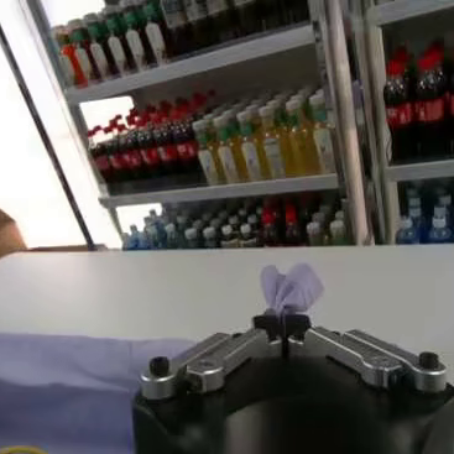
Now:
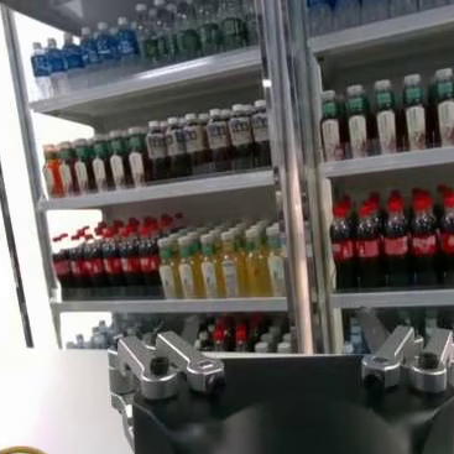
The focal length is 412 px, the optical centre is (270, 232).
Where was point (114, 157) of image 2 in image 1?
[130, 32]
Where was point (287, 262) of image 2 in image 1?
[335, 134]
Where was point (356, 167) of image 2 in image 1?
[415, 7]
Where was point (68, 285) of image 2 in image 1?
[111, 179]
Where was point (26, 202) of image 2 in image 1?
[58, 95]
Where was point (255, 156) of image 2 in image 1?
[289, 9]
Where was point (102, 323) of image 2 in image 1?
[152, 213]
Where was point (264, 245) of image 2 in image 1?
[307, 117]
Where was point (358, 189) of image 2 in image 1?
[416, 37]
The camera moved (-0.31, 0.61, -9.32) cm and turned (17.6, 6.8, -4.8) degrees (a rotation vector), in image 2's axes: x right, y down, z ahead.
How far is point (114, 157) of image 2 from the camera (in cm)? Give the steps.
Same point in image 1: (130, 32)
Lens distortion: small
With the camera's turn undone = (130, 32) rotated by (-17.6, -6.8, 4.8) degrees = (101, 155)
Shift in x = 101 - 114 = -13 px
Pixels from centre = 101 - 270 = -169 px
Depth = (focal length * move right - pixels from centre * move ahead) / shift = (412 * (-0.31) - (-169) * (-9.32)) / (-13) = (-127.72 - 1575.08) / (-13) = -1702.8 / (-13) = 131.0 cm
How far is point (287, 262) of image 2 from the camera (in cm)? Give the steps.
Same point in image 1: (335, 134)
Lens distortion: small
With the camera's turn undone = (335, 134) rotated by (-17.6, -6.8, 4.8) degrees = (287, 266)
Shift in y = 266 - 262 = 4 px, too small to triangulate
Depth by eye: about 104.2 cm
